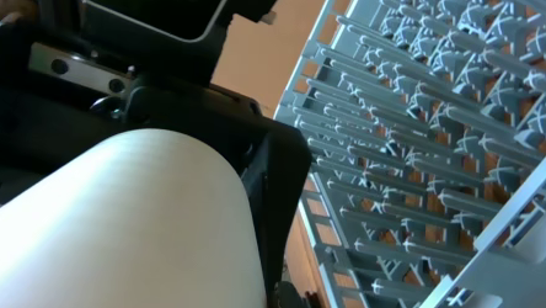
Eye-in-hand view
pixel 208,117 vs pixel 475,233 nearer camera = pixel 208,117
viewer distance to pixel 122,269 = 6.1 cm
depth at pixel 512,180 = 34.5 cm
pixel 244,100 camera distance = 15.8 cm
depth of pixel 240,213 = 10.2 cm
